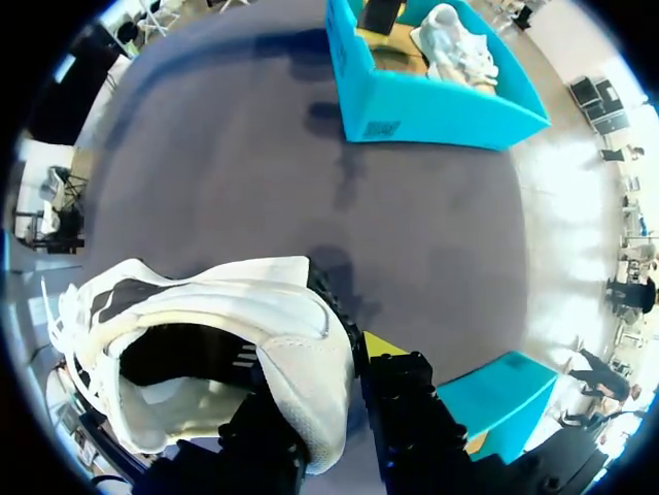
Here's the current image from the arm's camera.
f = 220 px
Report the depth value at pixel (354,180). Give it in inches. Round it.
11 in.
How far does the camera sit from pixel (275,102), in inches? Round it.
10 in.
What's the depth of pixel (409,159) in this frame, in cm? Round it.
29 cm.
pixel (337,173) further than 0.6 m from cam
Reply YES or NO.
NO.
